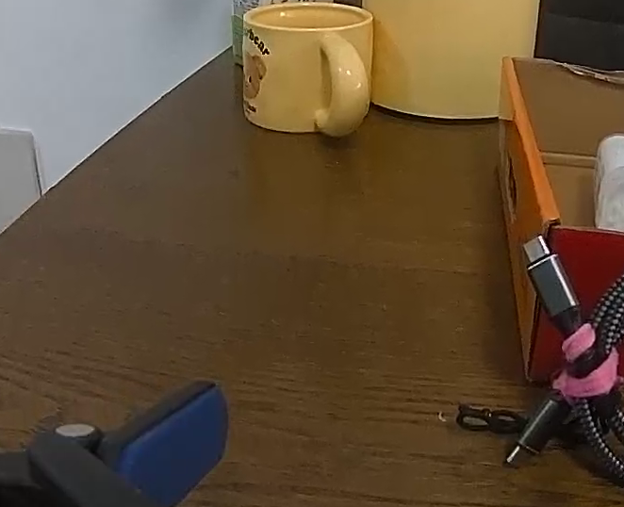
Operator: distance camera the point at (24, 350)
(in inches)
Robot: Roughly 11.7 inches.
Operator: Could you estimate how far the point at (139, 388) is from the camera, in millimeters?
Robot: Roughly 275 millimeters.
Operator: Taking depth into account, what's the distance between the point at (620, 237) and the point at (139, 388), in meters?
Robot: Roughly 0.192 meters.
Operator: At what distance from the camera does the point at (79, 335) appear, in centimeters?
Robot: Roughly 30.4 centimeters.
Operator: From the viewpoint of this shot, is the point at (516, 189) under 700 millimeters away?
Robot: Yep.
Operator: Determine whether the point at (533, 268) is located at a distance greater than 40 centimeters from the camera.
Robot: Nope.
